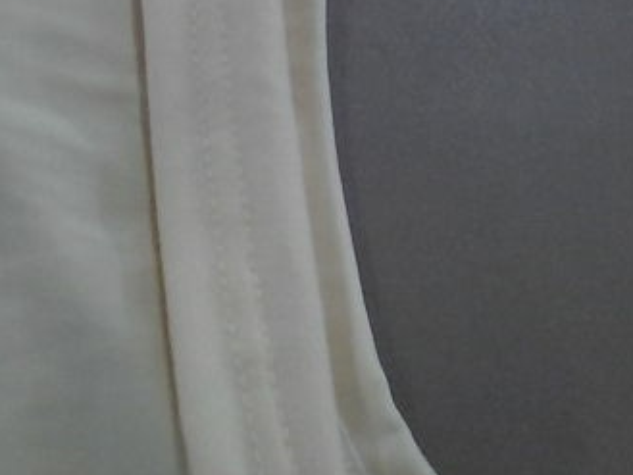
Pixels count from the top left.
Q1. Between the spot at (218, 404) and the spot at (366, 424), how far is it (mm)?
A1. 30

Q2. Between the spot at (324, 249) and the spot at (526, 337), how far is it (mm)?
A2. 48

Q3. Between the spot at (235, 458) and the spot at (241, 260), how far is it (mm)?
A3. 39

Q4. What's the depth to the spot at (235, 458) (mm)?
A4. 174

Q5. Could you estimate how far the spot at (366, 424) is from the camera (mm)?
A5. 181

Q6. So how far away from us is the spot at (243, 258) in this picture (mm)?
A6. 187

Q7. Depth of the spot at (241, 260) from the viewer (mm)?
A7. 186

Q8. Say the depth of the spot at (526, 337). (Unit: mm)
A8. 196

